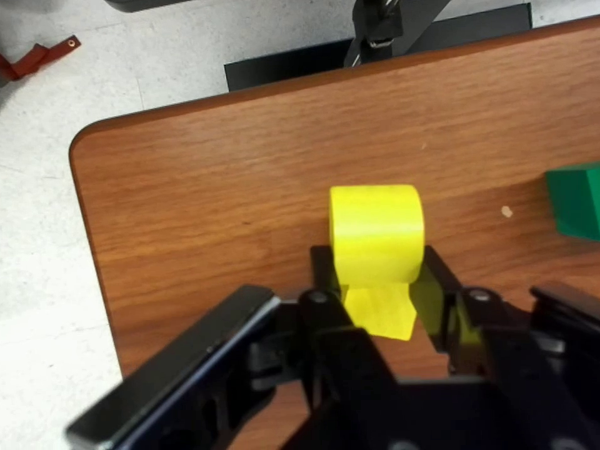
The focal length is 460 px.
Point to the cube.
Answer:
[380, 312]

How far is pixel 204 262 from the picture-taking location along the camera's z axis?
0.218 m

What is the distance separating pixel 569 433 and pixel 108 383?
1053 mm

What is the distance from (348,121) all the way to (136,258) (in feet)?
0.388

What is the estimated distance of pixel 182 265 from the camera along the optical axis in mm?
218

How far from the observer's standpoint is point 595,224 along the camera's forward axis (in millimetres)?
178

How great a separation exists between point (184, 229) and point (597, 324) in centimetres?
16.6

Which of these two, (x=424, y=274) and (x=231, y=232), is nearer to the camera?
(x=424, y=274)

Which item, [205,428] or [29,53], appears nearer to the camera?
[205,428]

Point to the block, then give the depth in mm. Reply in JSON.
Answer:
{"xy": [377, 234], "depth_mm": 156}

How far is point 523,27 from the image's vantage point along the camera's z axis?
82.3 cm

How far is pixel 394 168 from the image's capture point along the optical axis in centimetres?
21.2

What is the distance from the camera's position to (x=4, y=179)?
93.1cm

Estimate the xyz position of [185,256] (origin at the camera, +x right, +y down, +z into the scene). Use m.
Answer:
(-0.054, 0.015, 0.217)

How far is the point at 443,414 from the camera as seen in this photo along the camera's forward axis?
0.284 feet

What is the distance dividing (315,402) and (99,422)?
48 mm

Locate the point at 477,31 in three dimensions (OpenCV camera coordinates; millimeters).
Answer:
(318, -348, 824)

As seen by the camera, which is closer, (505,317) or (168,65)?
(505,317)

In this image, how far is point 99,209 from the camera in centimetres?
21.5
